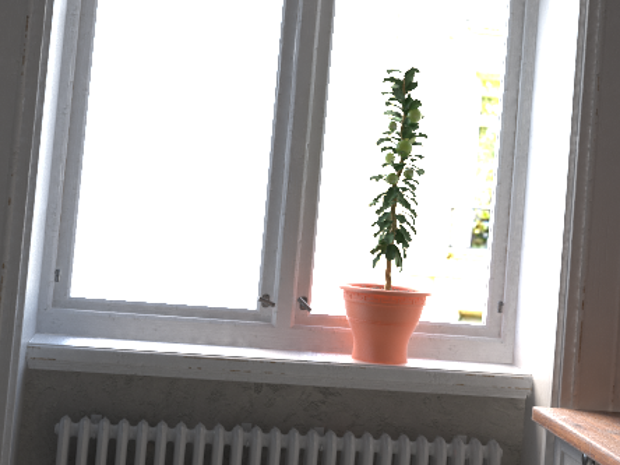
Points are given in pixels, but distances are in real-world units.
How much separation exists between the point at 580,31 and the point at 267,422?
1328mm

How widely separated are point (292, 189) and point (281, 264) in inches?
8.4

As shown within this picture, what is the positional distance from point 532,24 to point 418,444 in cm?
124

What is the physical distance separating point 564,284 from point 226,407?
0.95 meters

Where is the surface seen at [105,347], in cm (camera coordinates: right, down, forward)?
(-53, 29, 327)

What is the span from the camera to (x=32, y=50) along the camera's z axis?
3.01 meters

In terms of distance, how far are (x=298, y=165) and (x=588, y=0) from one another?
924 mm

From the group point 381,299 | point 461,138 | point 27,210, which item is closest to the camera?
point 27,210

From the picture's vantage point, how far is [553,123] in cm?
335

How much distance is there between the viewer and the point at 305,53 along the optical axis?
11.4ft

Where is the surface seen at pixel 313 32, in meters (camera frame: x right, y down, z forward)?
(0.01, -0.57, 3.49)

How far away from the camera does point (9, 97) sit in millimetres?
3006

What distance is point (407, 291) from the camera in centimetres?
346

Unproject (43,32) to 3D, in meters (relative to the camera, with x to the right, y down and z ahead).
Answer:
(-0.65, -0.49, 3.03)

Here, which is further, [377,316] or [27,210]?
[377,316]

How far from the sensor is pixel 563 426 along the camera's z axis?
116 inches

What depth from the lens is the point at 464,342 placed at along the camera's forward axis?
11.7 feet

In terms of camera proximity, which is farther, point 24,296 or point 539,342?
point 539,342

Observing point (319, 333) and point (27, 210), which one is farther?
point (319, 333)

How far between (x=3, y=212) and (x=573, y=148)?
1.45 m

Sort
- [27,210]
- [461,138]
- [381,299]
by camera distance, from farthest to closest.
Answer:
[461,138] → [381,299] → [27,210]

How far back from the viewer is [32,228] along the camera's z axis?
10.1ft

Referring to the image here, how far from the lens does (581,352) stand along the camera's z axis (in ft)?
10.5
